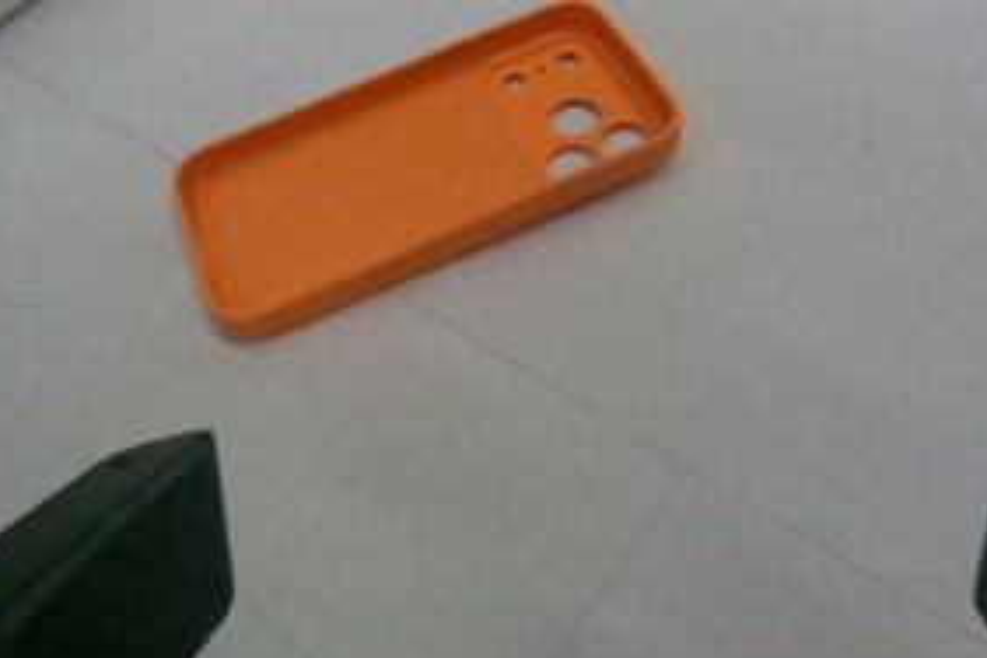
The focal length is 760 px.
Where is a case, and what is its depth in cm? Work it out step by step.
Pixel: (421, 166)
Edges: (194, 260), (644, 67)
Span in pixels = sqrt((644 - 194)**2 + (260 - 67)**2) = 490 px
True span ~ 15.7 cm
Distance = focal length * true span / span in pixels = 760 * 15.7 / 490 = 24.4 cm
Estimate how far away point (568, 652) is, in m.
0.177
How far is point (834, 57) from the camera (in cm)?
25.5
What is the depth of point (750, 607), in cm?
17.8
